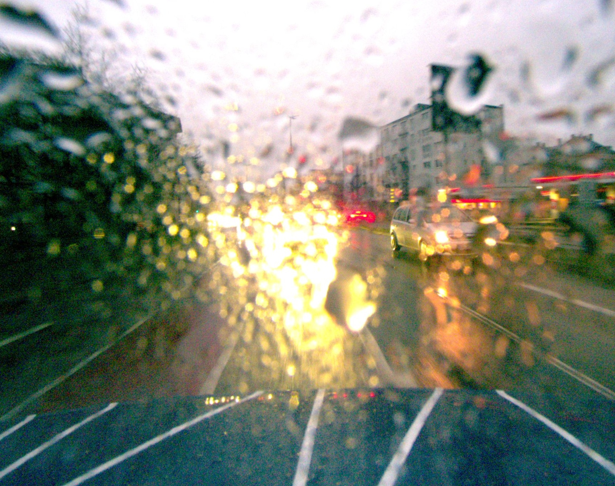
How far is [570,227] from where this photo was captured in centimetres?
1010

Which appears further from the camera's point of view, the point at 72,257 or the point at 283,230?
the point at 72,257

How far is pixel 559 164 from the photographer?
33.0 ft

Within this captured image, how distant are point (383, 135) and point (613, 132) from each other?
62514 millimetres

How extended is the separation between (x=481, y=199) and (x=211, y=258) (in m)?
9.83

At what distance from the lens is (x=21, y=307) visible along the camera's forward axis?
7.16 metres

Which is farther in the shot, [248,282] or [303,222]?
[303,222]

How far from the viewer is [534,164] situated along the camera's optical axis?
35.0 ft

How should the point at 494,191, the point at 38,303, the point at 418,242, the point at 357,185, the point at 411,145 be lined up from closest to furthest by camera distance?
the point at 38,303 < the point at 418,242 < the point at 494,191 < the point at 411,145 < the point at 357,185

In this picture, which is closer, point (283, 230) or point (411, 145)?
point (283, 230)

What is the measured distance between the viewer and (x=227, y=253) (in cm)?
1459

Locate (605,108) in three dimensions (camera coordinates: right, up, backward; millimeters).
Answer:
(8427, 3791, -9161)

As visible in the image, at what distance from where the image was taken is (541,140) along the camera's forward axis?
10.2 m

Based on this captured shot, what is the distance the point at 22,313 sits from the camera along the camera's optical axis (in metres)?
6.87

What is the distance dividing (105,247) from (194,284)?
40.0 feet

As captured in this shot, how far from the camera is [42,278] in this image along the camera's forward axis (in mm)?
10082

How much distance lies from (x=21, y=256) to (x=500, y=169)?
54.1 ft

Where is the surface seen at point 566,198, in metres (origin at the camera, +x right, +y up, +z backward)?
(7.87, 1.35, -10.12)

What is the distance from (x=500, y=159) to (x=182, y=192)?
27837 mm

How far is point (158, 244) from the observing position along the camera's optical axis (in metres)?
18.5

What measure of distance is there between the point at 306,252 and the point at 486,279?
19.6 feet

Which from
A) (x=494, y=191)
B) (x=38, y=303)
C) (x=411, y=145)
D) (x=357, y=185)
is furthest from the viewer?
(x=357, y=185)

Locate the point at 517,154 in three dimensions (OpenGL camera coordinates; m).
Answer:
(6.71, 2.80, -10.58)
